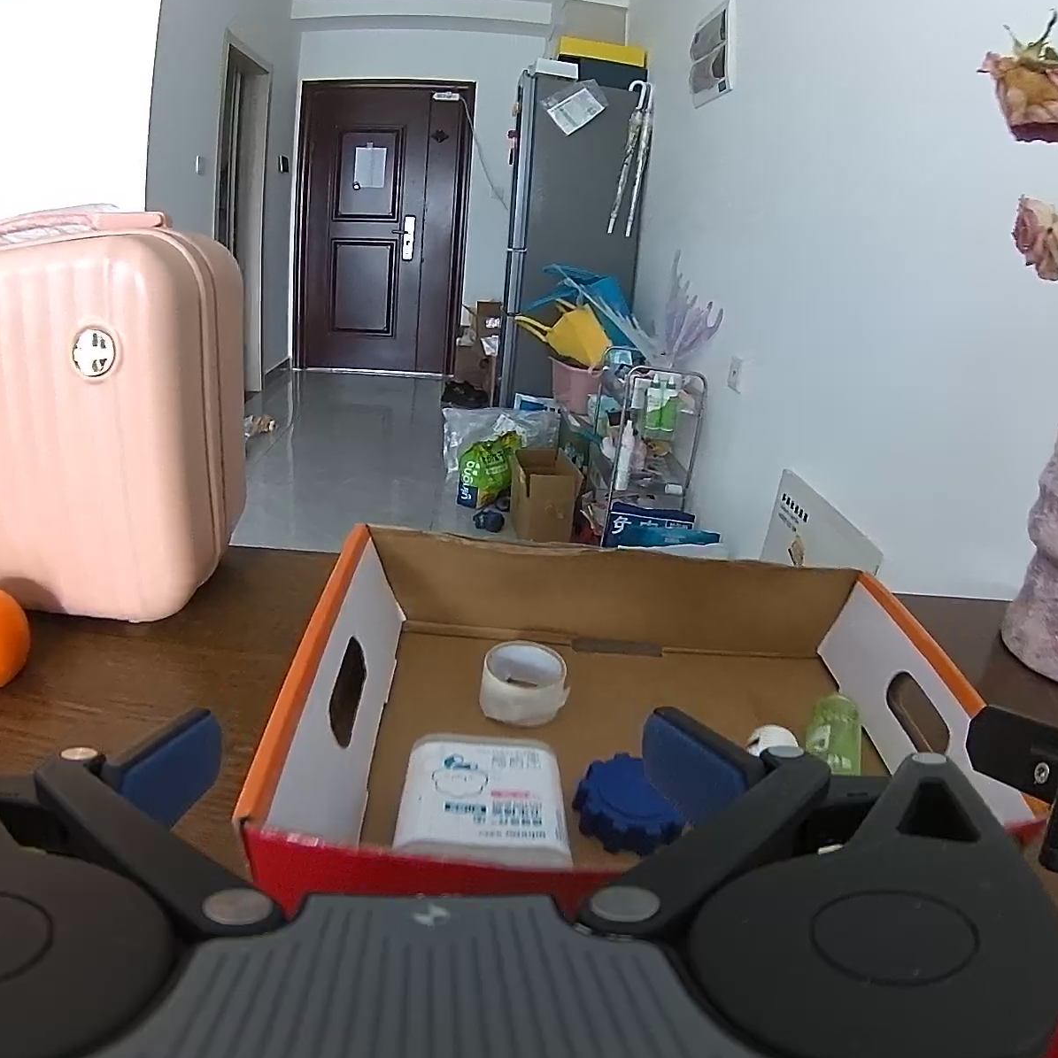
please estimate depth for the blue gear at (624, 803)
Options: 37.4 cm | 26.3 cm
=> 26.3 cm
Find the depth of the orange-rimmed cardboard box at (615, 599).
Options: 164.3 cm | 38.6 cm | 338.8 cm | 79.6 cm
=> 38.6 cm
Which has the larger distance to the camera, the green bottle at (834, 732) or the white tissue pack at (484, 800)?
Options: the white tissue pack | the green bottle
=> the green bottle
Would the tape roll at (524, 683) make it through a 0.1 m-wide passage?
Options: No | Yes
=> Yes
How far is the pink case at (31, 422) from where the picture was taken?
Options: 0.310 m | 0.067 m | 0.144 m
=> 0.310 m
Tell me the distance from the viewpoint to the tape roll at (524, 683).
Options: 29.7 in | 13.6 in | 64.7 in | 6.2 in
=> 13.6 in
